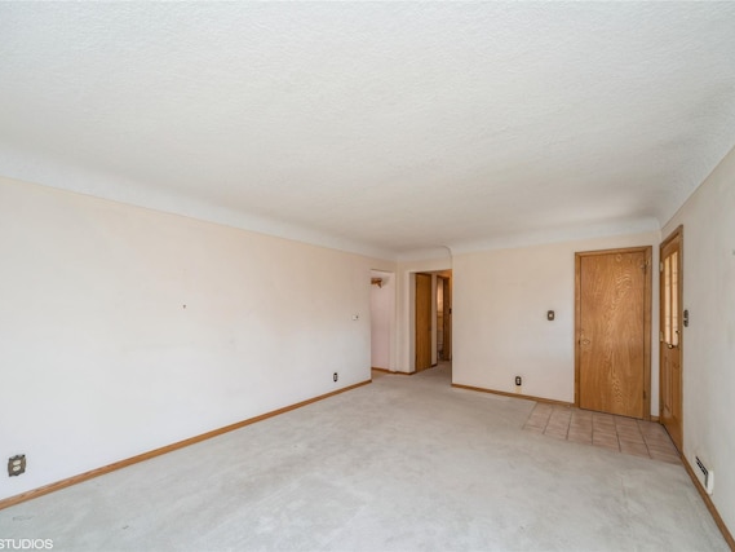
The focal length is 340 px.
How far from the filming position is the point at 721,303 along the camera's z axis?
2140mm

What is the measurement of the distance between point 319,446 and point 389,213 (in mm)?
2565

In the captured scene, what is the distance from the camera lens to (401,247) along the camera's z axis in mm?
6040

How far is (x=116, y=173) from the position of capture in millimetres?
2747

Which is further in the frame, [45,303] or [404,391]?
[404,391]

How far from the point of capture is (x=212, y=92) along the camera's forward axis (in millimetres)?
1686

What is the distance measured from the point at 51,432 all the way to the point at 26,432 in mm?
141

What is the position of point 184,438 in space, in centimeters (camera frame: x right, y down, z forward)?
(-181, 161, 329)

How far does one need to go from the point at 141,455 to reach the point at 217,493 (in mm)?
1043

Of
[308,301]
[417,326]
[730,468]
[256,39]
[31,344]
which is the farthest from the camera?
[417,326]

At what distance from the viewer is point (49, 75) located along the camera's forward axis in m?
1.57

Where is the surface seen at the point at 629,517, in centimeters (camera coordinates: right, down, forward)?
(172, 158, 223)

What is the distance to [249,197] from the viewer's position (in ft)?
10.9

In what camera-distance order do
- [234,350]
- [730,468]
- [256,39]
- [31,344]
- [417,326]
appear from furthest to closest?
[417,326] > [234,350] > [31,344] > [730,468] > [256,39]

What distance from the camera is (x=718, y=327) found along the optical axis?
85.9 inches

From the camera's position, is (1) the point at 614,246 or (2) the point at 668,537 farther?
(1) the point at 614,246

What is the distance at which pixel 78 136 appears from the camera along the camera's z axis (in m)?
2.14

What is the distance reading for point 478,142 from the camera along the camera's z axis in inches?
86.9

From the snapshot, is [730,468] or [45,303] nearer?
[730,468]

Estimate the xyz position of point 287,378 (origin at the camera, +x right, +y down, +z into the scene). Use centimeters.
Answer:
(-106, 134, 441)

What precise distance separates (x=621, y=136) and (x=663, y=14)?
3.39 feet

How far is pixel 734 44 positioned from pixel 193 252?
12.9 feet

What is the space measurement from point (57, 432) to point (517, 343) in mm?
5248
